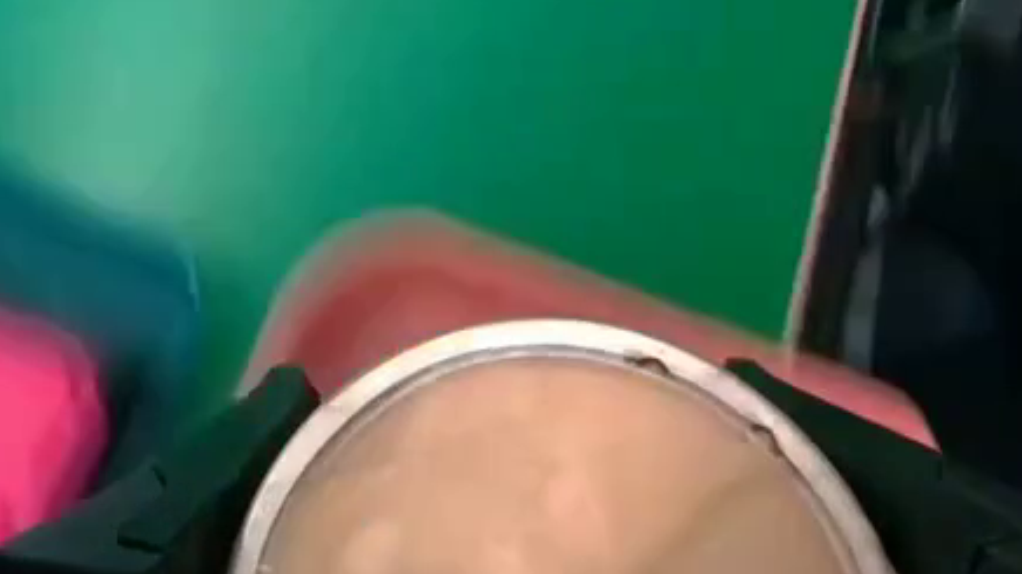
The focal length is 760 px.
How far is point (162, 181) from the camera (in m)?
0.267
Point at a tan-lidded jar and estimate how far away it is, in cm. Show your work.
Position in the image: (547, 514)
Opposite edges: (254, 503), (856, 503)
Apparent span = 856 − 254 = 602 px
Actual span ≈ 5.8 cm
Distance from the camera = focal length × actual span / apparent span = 760 × 5.8 / 602 = 7.3 cm
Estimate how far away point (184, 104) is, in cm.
27.0
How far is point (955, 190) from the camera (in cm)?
32.0
